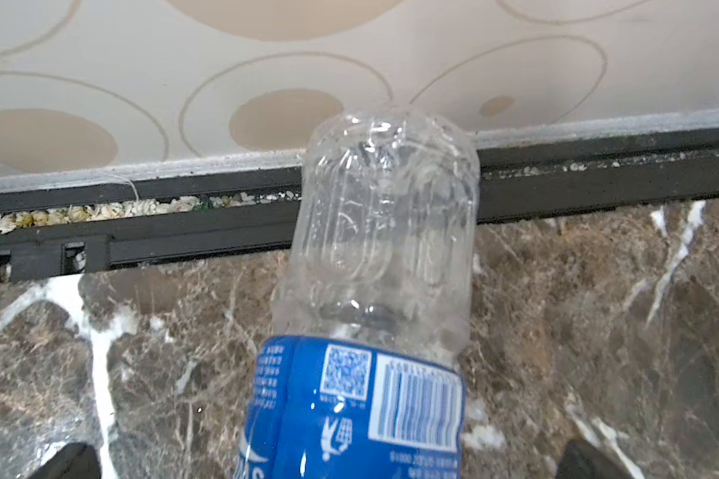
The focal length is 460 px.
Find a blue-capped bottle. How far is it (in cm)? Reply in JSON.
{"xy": [349, 456], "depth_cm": 11.0}
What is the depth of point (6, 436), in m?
0.157
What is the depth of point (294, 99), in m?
0.209
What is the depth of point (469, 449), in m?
0.172
